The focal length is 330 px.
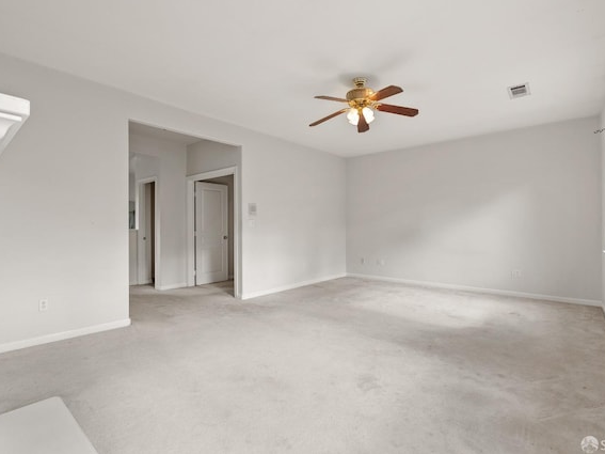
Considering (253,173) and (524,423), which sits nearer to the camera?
(524,423)

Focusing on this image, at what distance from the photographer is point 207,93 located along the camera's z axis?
379 cm

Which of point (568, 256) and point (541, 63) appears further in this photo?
point (568, 256)

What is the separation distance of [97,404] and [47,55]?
117 inches

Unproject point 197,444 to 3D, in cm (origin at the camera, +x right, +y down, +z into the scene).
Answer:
(-54, 112, 172)

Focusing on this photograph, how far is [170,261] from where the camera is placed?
587 centimetres

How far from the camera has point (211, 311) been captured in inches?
171

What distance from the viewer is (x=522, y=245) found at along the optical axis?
4.92 m

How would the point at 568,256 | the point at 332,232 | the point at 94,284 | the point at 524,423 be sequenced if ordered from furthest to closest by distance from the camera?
the point at 332,232, the point at 568,256, the point at 94,284, the point at 524,423

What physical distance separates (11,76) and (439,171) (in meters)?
5.74

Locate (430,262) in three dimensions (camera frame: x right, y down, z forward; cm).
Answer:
(232, 63, 588)

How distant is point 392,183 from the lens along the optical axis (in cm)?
637

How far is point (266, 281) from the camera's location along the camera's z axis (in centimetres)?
538

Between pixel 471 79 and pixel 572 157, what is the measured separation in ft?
7.95

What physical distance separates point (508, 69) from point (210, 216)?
5222 millimetres

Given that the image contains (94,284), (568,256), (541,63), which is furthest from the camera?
(568,256)

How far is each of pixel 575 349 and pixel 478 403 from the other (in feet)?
5.08

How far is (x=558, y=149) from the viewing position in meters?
4.62

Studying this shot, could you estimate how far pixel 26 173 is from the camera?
10.3ft

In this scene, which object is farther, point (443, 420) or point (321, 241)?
point (321, 241)

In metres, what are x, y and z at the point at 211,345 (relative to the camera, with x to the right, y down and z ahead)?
(-0.85, 1.11, 3.12)

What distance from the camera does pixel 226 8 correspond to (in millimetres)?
2331

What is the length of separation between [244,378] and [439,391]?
4.49 feet
